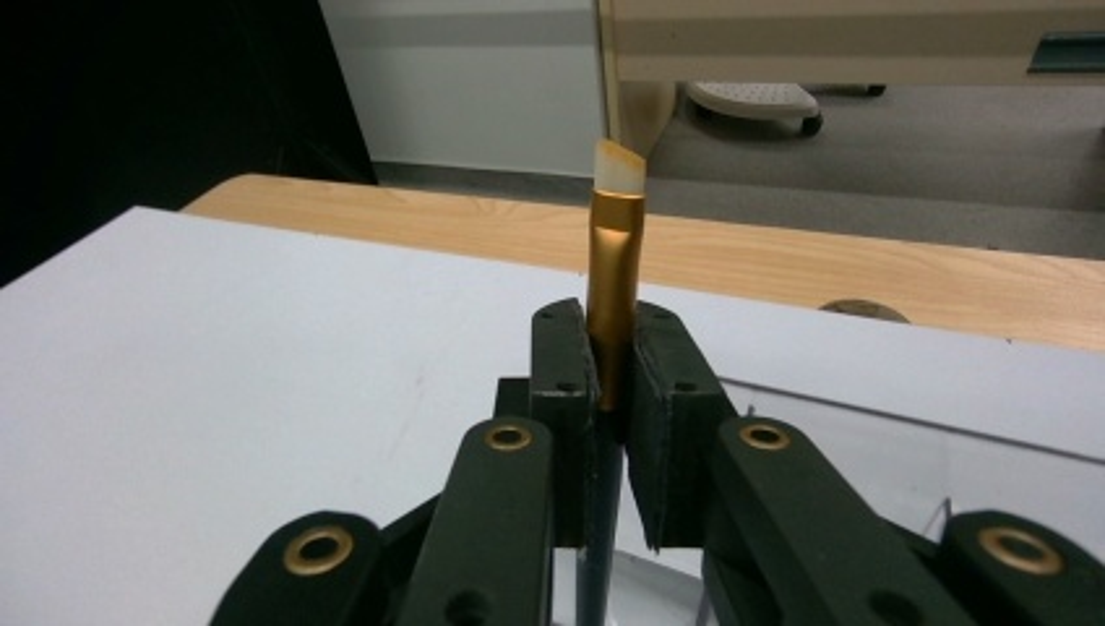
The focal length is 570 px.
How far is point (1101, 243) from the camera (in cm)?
115.4
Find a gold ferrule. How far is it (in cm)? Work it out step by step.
Position in the image: (616, 209)
Edges: (609, 410), (617, 197)
Size in the image = sqrt((617 - 609)^2 + (410 - 197)^2) = 213 px
Actual size ≈ 3.7 cm
Distance from the camera = focal length * actual size / size in the image = 570 * 3.7 / 213 = 9.9 cm
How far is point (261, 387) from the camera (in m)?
0.29
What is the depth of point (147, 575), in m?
0.22
